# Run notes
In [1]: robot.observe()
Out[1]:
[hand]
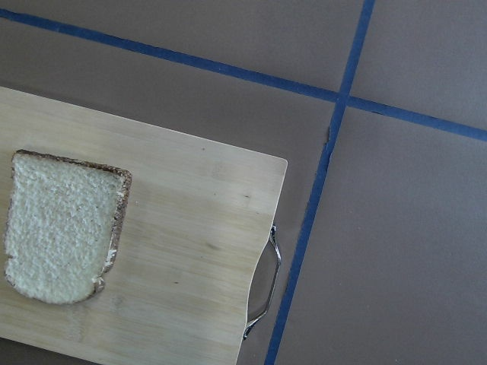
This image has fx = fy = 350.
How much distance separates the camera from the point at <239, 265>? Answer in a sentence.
The picture puts the point at <239, 265> at a depth of 349 mm.
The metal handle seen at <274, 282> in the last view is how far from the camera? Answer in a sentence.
The metal handle seen at <274, 282> in the last view has a depth from the camera of 359 mm.
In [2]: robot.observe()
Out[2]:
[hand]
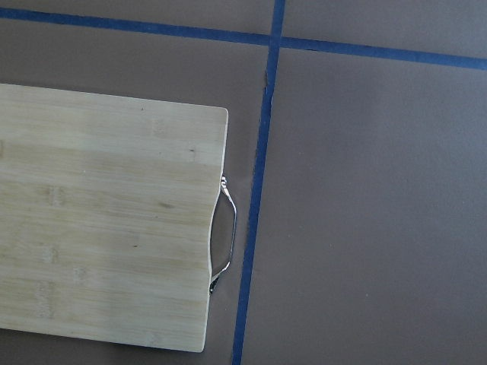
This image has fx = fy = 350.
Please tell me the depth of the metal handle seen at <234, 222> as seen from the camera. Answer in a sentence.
Relative to the camera, the metal handle seen at <234, 222> sits at a depth of 357 mm.
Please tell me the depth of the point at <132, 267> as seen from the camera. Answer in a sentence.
Looking through the camera, the point at <132, 267> is about 352 mm away.
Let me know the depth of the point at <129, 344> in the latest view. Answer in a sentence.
The distance between the lens and the point at <129, 344> in the latest view is 358 mm.
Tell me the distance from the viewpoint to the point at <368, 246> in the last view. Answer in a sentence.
Along the camera's viewing axis, the point at <368, 246> in the last view is 357 mm out.
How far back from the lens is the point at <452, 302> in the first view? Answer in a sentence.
The estimated depth of the point at <452, 302> in the first view from the camera is 359 mm.
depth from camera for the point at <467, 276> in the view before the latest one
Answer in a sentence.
Looking through the camera, the point at <467, 276> in the view before the latest one is about 358 mm away.
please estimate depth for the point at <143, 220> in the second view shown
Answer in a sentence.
From the lens, the point at <143, 220> in the second view shown is about 348 mm away.
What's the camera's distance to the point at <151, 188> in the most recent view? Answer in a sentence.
Measured from the camera, the point at <151, 188> in the most recent view is 347 mm away.
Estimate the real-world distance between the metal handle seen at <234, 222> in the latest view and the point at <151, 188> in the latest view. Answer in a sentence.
The metal handle seen at <234, 222> in the latest view and the point at <151, 188> in the latest view sit about 90 mm from each other.
